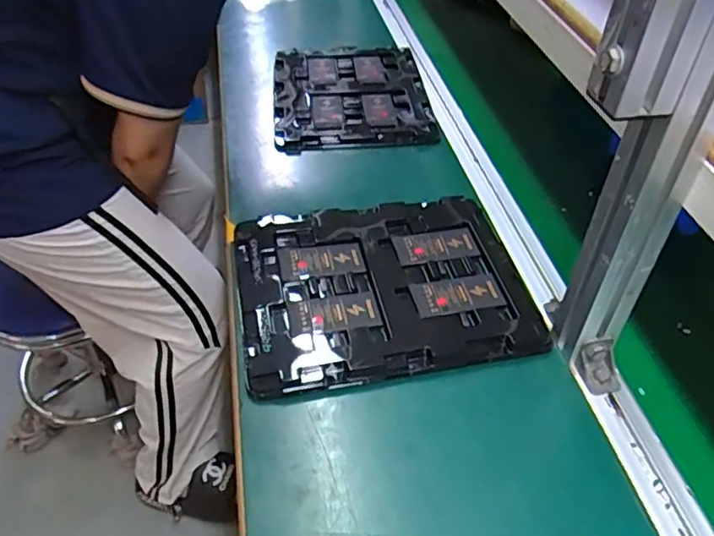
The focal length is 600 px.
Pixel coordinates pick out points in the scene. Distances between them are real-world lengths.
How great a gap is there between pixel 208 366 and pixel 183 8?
54.3 cm

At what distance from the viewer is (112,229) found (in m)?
0.817

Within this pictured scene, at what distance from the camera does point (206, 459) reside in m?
1.160

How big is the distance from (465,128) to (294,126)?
0.825ft

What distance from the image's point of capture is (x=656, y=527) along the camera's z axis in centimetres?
45.2

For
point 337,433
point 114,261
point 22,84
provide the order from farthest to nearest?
point 114,261, point 22,84, point 337,433

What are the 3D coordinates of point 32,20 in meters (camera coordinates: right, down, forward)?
(-0.405, -0.308, 0.748)

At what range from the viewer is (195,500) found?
1147 mm

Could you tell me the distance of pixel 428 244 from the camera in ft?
2.100

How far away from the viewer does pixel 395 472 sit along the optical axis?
47.4 centimetres

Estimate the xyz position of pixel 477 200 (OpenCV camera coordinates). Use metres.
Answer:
(0.145, -0.081, 0.721)

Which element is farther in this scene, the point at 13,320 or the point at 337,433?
the point at 13,320

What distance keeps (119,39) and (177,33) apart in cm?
8.1

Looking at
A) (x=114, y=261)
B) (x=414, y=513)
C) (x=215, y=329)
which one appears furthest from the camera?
(x=215, y=329)

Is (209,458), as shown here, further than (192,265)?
Yes

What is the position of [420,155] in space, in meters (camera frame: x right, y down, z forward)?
(0.084, -0.150, 0.796)

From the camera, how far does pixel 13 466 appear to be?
4.144 feet

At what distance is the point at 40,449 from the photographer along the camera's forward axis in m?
1.255

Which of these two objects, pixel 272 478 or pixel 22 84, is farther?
pixel 22 84

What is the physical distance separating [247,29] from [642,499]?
91.3 cm

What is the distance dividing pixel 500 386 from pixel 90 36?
0.695 metres

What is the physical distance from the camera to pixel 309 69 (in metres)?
0.938

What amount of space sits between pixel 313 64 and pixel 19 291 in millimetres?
655
